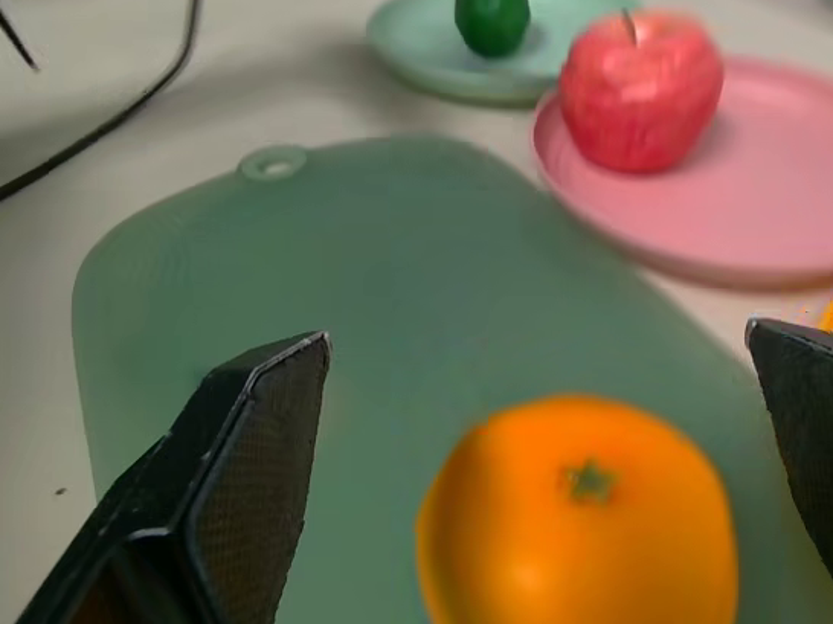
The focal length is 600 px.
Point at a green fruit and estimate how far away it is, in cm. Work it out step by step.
Location: (493, 16)
Edge pixels: (455, 10), (530, 10)
Apparent span = 530 − 455 = 75 px
True span ≈ 4.9 cm
Depth = focal length × true span / apparent span = 600 × 4.9 / 75 = 39.2 cm
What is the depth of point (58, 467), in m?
0.20
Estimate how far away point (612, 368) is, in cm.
22.3
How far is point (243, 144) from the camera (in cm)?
33.9
